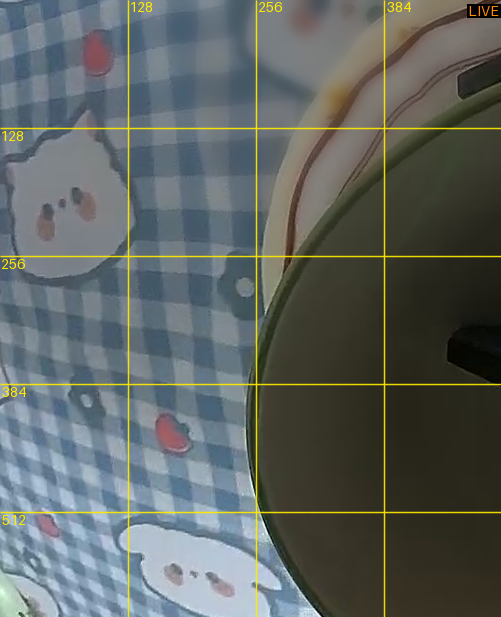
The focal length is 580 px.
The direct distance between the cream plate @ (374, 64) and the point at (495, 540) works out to 0.125 meters.
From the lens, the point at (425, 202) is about 0.078 meters away.
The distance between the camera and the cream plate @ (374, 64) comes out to 0.144 meters.
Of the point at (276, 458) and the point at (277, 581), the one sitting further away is the point at (277, 581).
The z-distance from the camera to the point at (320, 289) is 0.085 meters.
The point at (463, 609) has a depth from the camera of 0.108 meters.
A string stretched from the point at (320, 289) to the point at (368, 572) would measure 0.064 meters.
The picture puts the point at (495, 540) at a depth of 0.117 meters.
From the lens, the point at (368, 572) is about 0.110 meters away.
